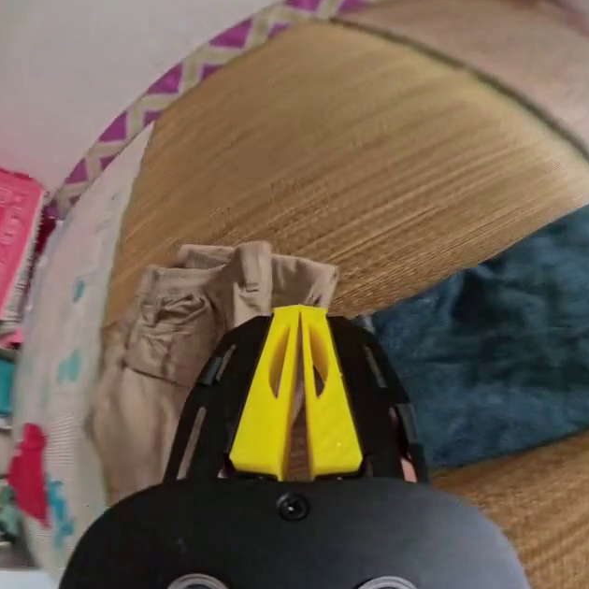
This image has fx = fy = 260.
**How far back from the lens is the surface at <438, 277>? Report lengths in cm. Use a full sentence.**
Relative to the camera, the surface at <438, 277> sits at a depth of 25.0 cm.

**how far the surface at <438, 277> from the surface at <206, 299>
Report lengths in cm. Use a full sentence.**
The distance separating the surface at <438, 277> and the surface at <206, 299> is roughly 27.3 cm.

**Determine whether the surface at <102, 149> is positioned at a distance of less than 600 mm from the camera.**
no

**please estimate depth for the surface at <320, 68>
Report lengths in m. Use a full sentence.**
The surface at <320, 68> sits 0.548 m from the camera.

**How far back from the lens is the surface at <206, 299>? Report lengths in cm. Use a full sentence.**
The camera sees the surface at <206, 299> at a depth of 32.5 cm.

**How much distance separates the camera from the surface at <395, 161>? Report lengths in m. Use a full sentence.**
The distance from the camera to the surface at <395, 161> is 0.329 m.

